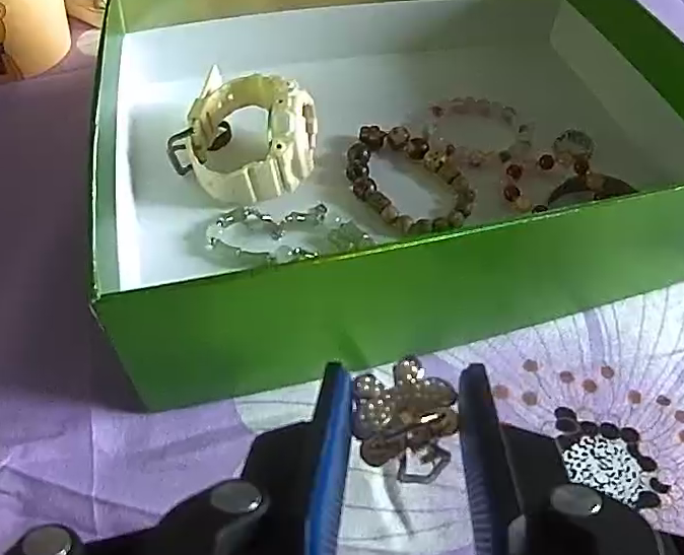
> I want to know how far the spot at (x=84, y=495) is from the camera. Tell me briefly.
It's 0.197m away.
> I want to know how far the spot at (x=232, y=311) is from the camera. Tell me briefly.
It's 0.180m away.
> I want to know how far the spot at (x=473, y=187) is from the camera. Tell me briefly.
It's 0.293m away.
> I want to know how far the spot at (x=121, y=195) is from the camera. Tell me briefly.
It's 0.261m away.
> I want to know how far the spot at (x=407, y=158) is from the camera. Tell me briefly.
It's 0.304m away.
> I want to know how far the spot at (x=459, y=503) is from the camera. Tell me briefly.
It's 0.203m away.
